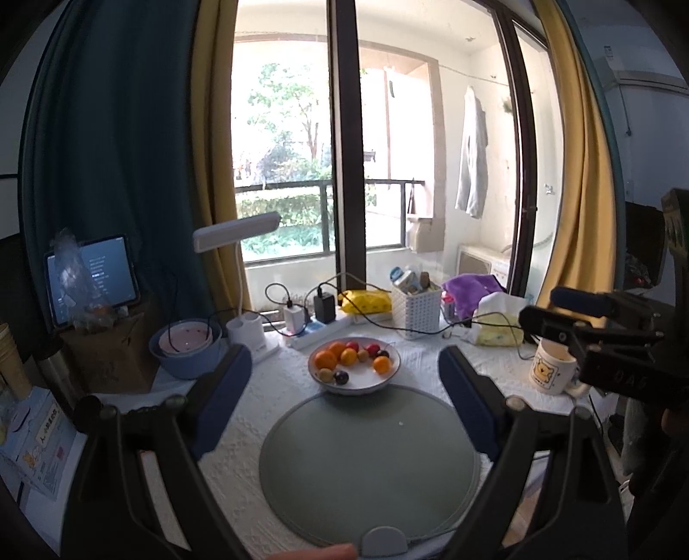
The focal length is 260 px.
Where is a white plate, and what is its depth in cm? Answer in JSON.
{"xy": [360, 374], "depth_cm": 48.2}
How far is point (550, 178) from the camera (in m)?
1.372
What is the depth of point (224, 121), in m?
0.404
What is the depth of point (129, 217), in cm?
46.8
